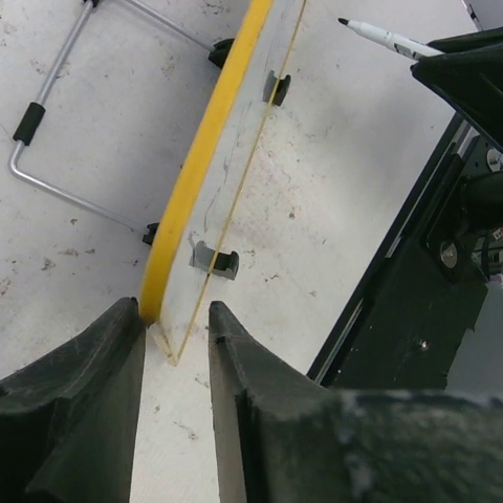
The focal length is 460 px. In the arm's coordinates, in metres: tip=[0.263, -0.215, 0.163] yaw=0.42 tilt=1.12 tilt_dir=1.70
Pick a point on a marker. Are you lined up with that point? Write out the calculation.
Marker: at (405, 46)
Going straight down, the gripper lands at: (56, 316)
Gap right in the image ≈ 0.180 m
Gap up in the image ≈ 0.169 m
Image right, in the arm's axes = (cos(yaw), sin(yaw)) = (cos(0.42), sin(0.42)) = (0.913, 0.408)
Image up, in the arm's axes = (-sin(yaw), cos(yaw)) = (-0.408, 0.913)
Move = gap right · image right + gap up · image up = 0.180 · (0.913, 0.408) + 0.169 · (-0.408, 0.913) = (0.095, 0.228) m
Goal = tip + move = (0.263, -0.215) + (0.095, 0.228) = (0.358, 0.013) m
Length of the move = √(0.095² + 0.228²) = 0.247 m
Lined up (within 0.02 m)? 0.247 ≥ 0.02, so no
